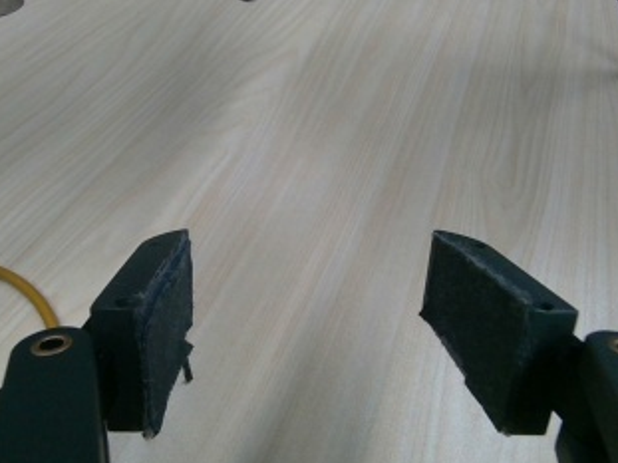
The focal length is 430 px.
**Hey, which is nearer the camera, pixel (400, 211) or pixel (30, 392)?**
pixel (30, 392)

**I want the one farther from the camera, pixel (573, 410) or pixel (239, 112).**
pixel (239, 112)

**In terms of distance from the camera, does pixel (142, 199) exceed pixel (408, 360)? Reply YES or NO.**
YES

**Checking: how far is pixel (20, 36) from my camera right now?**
about 33.5 centimetres

